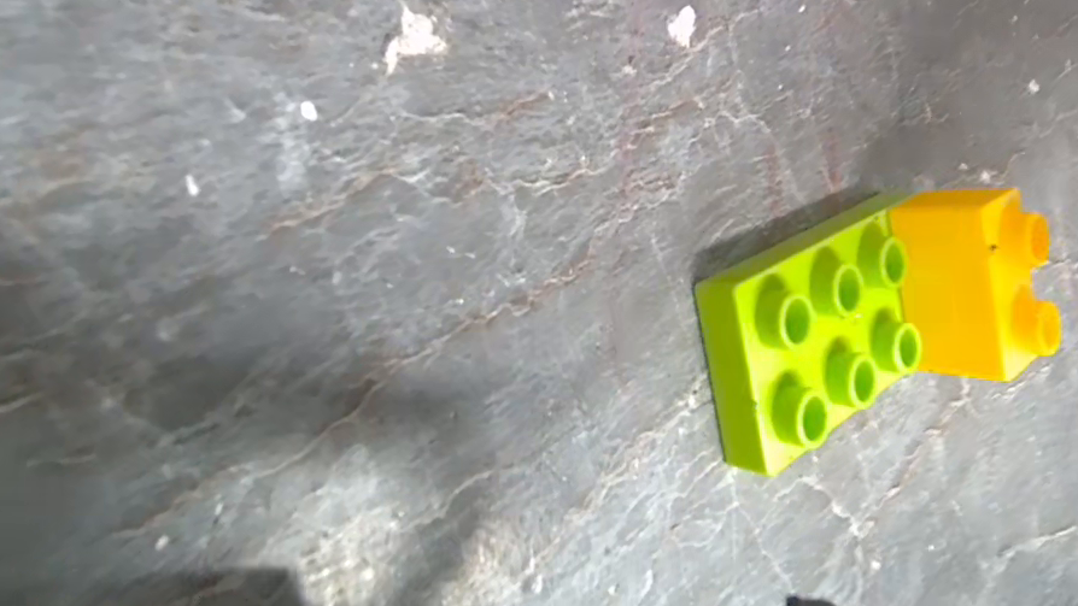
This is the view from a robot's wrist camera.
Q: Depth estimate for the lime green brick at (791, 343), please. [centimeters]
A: It's 13.3 centimeters away.
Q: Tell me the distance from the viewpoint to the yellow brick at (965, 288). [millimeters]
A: Roughly 151 millimeters.
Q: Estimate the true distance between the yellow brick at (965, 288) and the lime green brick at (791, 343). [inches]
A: I get 1.6 inches.
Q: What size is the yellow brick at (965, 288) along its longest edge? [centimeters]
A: Looks like 3.3 centimeters.
